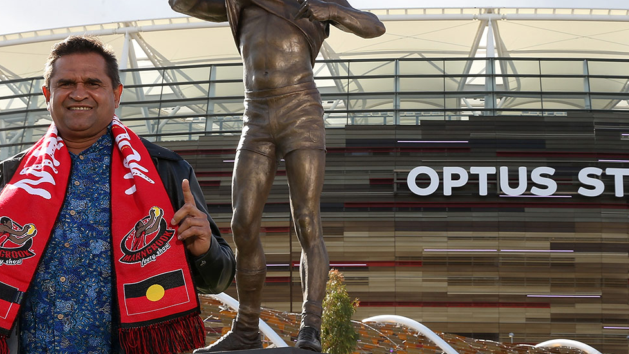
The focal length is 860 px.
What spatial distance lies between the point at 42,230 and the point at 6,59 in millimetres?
42403

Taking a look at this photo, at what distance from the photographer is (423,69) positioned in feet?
124

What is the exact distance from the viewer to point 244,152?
6348 millimetres

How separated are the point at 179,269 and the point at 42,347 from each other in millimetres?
527

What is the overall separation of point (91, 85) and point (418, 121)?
30.4 meters

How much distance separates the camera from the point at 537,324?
31453 millimetres

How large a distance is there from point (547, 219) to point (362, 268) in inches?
279

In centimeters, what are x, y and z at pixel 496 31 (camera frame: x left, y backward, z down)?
(-818, -3858, -657)

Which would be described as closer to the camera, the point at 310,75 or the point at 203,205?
the point at 203,205

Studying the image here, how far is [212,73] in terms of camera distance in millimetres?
36423

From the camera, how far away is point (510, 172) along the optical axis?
32010 mm

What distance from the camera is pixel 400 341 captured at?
21.4 m

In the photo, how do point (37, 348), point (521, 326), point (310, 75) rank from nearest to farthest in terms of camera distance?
1. point (37, 348)
2. point (310, 75)
3. point (521, 326)

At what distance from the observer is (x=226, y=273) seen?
10.4 feet

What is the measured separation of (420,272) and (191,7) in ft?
85.9

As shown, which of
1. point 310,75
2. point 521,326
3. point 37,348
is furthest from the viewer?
point 521,326

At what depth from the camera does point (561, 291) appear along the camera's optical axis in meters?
31.6

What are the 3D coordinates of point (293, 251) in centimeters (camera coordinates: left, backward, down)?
(75, -3134, 270)

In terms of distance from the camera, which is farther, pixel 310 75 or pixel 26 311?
pixel 310 75

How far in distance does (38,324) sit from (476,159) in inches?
1184

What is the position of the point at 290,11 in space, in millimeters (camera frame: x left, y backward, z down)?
(181, -6506, -1257)

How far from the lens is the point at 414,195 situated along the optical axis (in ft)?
105

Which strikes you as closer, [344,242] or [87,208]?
[87,208]
